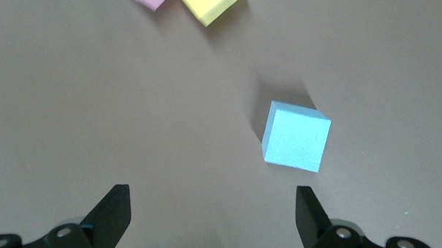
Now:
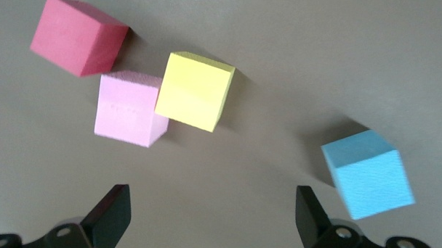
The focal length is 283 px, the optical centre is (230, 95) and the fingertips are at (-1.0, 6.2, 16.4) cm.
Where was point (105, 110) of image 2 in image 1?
out of view
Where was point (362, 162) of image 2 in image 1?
[300, 116]
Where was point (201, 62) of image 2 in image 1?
out of view
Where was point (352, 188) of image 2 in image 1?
[279, 133]
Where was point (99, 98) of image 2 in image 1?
out of view
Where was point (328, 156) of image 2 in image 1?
[273, 110]
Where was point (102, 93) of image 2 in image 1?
out of view
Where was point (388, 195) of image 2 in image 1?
[302, 155]
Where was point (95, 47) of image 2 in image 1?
out of view
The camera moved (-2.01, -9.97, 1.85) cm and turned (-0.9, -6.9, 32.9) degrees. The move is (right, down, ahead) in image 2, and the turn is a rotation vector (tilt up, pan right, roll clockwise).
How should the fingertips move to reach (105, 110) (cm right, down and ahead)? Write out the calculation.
Same point in image 1: out of view, so can't triangulate
Estimated depth ~ 28.5 cm
Right of the camera = (x - centre x) * depth / focal length = (105 - 230) * 28.5 / 283 = -12.6 cm
Down from the camera = (y - centre y) * depth / focal length = (110 - 95) * 28.5 / 283 = 1.5 cm
Offset = (right, down, depth) - fingertips = (-12.6, 1.5, 28.5) - (-1.0, 6.2, 16.4) = (-11.6, -4.7, 12.1) cm
Between the fingers? no
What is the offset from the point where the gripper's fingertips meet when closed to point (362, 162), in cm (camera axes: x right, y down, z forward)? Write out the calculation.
Same point in image 1: (300, 116)
Lens distortion: small
Without the rotation = (300, 116) rotated by (0.9, 6.9, -32.9) degrees = (335, 60)
Parallax in y = 60 - 162 = -102 px
Pixels from centre = 60 - 95 = -35 px
Depth = (focal length * move down - pixels from centre * move ahead) / parallax = (283 * (-9.97) - (-35) * 1.85) / (-102) = (-2821.51 - (-64.75)) / (-102) = -2756.76 / (-102) = 27.0 cm
Right of the camera ~ 12.7 cm
Down from the camera ~ 6.6 cm
Offset = (right, down, depth) - fingertips = (12.7, 6.6, 27.0) - (-1.0, 6.2, 16.4) = (13.7, 0.4, 10.6) cm
Between the fingers? no
